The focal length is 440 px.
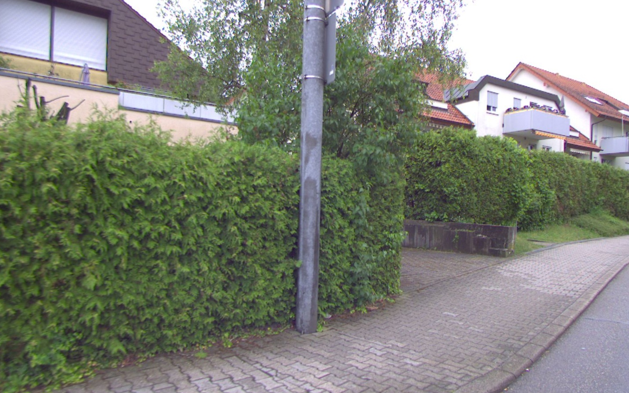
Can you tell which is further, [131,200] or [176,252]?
[176,252]

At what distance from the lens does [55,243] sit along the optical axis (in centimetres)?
328

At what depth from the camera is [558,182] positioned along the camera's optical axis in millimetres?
19173

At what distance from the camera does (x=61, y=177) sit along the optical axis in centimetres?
329

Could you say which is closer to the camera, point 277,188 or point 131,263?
point 131,263

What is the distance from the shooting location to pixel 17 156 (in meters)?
3.16

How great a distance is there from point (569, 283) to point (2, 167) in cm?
864

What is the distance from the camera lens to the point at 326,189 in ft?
17.5

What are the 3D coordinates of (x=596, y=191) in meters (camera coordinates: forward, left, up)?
(22.58, -14.27, 0.21)

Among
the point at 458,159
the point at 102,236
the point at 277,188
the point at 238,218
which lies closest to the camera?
the point at 102,236

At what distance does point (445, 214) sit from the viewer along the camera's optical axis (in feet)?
42.7

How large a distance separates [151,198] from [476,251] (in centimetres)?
1003

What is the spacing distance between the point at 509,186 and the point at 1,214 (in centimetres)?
1356

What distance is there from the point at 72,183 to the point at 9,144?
498mm

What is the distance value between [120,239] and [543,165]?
60.8 ft

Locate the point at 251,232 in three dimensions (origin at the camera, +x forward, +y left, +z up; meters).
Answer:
(4.49, 0.65, -0.35)

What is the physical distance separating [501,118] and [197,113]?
21.6 metres

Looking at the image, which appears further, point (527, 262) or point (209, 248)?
point (527, 262)

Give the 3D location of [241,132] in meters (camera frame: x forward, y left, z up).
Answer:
(5.59, 0.93, 0.79)

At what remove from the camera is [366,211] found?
5965mm

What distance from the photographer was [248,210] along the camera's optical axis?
4.40m

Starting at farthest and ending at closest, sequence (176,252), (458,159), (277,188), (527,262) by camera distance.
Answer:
(458,159) > (527,262) > (277,188) > (176,252)

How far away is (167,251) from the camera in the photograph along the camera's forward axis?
12.5 feet
